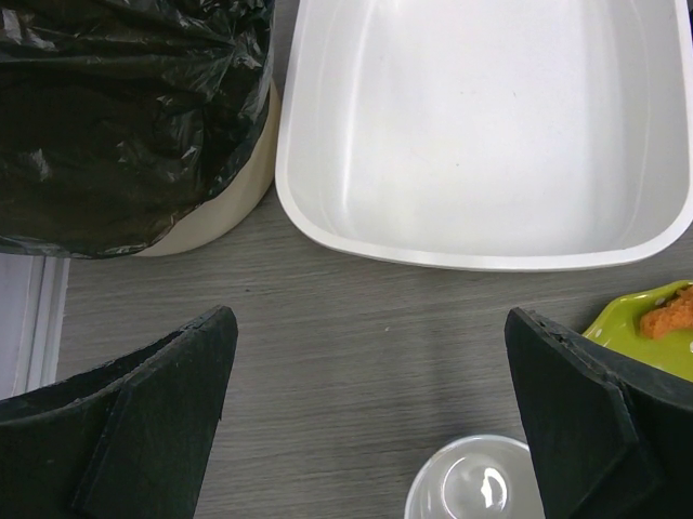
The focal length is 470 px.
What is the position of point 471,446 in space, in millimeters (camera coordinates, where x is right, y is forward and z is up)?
(63, 230, -94)

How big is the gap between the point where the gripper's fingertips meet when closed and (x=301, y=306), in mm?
229

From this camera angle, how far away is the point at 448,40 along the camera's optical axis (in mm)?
421

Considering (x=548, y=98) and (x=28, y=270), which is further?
(x=28, y=270)

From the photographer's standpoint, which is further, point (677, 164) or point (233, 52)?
point (677, 164)

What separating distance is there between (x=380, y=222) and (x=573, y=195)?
0.155 metres

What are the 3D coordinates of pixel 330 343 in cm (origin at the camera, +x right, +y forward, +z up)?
(-1.1, 35.9, -6.4)

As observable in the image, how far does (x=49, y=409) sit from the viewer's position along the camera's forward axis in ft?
0.249

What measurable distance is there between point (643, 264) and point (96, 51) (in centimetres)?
36.1

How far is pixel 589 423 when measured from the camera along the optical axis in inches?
3.50

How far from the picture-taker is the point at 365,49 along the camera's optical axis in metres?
0.435

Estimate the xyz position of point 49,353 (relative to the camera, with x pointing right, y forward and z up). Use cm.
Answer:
(-24.8, 41.1, -7.9)

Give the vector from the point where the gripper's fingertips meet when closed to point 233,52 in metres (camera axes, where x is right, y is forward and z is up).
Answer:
(-0.064, 0.081, 0.119)

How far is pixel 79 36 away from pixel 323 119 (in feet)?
0.711

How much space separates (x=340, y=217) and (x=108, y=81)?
20.5 centimetres

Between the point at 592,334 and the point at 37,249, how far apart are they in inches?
13.48

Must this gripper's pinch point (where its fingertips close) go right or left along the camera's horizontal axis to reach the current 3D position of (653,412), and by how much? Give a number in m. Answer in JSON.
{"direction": "right", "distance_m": 0.038}

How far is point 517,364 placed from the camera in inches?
5.25

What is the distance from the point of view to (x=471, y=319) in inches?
13.56

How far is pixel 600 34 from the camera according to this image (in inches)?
15.49

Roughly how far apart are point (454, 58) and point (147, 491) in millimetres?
416

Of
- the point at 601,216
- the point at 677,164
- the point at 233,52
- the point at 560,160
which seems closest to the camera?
the point at 233,52

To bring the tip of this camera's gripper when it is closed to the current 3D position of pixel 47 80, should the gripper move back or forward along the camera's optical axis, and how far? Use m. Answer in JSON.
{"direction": "forward", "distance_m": 0.046}

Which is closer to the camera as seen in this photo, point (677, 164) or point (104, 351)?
point (677, 164)

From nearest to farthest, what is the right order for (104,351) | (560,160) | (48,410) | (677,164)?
(48,410)
(677,164)
(560,160)
(104,351)

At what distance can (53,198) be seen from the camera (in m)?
0.234

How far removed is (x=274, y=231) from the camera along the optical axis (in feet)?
1.303
